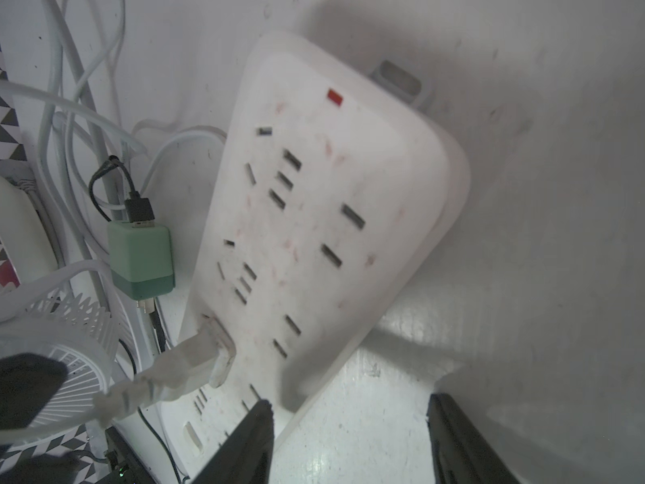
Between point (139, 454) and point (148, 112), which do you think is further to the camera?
point (139, 454)

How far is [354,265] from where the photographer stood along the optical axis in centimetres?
7.6

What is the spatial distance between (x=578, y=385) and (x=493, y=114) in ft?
0.227

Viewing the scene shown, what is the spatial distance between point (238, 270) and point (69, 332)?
0.607 ft

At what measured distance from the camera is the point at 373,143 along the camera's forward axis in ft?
0.212

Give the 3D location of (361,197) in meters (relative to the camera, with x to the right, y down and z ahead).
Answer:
(0.010, -0.011, 0.070)

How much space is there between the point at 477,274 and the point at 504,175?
2.6cm

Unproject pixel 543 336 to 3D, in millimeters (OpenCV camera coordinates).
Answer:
(59, 24, 73)

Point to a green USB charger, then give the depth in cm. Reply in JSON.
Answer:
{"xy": [141, 259], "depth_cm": 16.5}

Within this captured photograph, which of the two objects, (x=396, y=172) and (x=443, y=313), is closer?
(x=396, y=172)

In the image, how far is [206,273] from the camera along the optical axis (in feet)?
0.388

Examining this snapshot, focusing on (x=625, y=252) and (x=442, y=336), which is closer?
(x=625, y=252)

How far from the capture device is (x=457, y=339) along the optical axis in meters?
0.086

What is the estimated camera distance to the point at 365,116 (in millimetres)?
64

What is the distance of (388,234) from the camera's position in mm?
69

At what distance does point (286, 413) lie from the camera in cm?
10.0

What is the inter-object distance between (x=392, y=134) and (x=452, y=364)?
0.232ft

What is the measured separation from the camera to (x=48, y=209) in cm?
36.2
